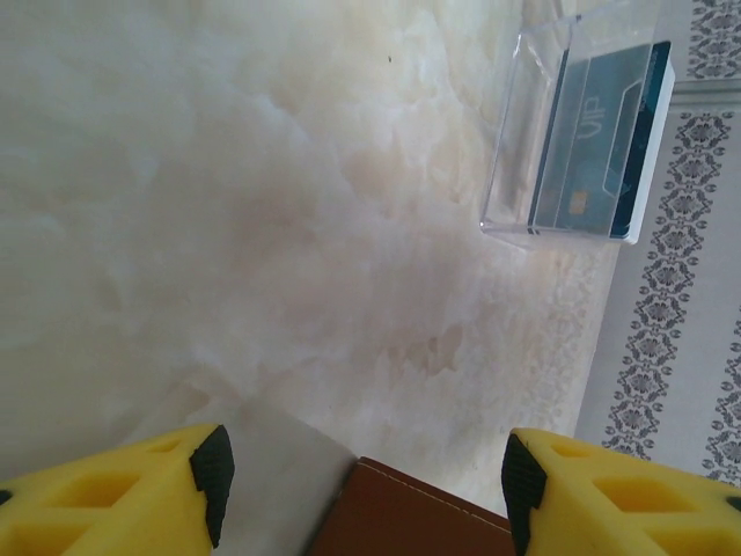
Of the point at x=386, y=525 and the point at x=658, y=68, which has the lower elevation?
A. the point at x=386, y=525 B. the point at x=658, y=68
A
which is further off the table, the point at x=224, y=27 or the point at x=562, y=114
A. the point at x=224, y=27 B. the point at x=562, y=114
B
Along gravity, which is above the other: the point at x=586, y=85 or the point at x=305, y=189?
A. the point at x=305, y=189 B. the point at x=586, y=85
B
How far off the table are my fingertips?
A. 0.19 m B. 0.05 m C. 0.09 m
B
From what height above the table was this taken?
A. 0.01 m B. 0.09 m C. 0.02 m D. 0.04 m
B
